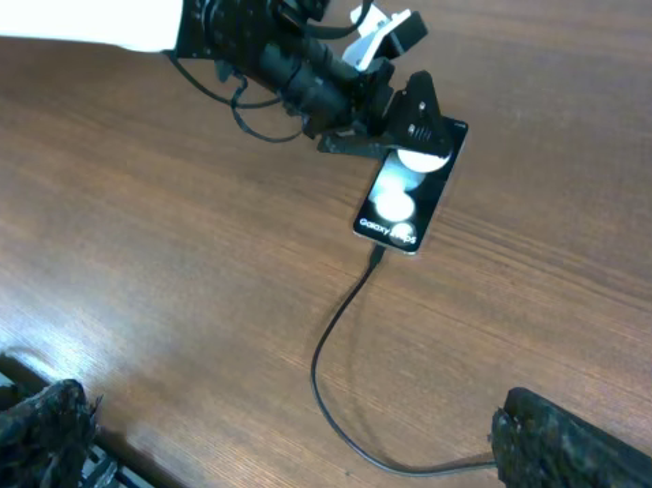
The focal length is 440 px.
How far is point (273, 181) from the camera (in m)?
0.520
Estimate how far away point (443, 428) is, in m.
0.375
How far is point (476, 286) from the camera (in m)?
0.415
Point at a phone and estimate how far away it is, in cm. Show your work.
Location: (397, 211)
Edge pixels: (382, 166), (442, 191)
Size in pixels = √((442 − 382)² + (191 − 166)²) = 65 px
True size ≈ 7.0 cm
Depth = focal length × true size / size in pixels = 440 × 7.0 / 65 = 47.4 cm
